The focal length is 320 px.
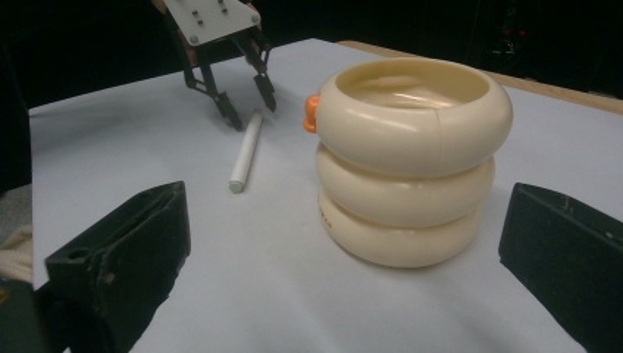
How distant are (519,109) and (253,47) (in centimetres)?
29.5

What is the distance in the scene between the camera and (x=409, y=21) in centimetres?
150.7

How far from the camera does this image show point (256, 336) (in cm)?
16.5

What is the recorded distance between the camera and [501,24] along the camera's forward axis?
1645mm

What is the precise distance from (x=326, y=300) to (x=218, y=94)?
0.774 ft

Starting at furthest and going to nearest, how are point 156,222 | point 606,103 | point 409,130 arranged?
point 606,103 > point 409,130 > point 156,222

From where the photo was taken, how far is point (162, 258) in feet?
0.24

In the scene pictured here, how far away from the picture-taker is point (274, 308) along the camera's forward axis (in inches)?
6.98

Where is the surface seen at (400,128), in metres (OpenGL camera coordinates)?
(0.039, 0.021, -0.138)

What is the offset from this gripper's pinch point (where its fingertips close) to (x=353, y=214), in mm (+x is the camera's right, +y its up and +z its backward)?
(15, -15, -68)

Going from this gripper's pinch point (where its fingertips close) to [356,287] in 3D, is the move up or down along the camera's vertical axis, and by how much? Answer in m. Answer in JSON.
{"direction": "down", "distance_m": 0.058}

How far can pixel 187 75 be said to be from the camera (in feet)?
1.03

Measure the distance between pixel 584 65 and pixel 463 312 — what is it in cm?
188.8

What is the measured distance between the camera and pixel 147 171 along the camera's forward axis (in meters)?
0.30

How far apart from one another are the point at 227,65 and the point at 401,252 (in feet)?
1.62

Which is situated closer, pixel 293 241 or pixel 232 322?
pixel 232 322

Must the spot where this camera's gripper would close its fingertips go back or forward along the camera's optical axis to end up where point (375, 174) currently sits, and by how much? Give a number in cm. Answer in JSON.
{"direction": "forward", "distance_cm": 4.5}

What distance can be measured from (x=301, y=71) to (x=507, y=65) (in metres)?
1.67

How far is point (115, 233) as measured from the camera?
64 mm

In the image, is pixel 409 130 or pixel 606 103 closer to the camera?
pixel 409 130

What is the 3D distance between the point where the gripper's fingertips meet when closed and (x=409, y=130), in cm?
4.9

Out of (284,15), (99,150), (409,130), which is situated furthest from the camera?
(284,15)

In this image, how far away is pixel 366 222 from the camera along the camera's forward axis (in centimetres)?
17.7

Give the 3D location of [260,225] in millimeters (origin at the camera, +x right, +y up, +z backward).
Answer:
(-36, -36, -231)

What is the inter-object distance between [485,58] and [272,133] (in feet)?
5.31

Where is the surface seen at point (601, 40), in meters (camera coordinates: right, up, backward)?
(1.290, 0.602, -1.412)
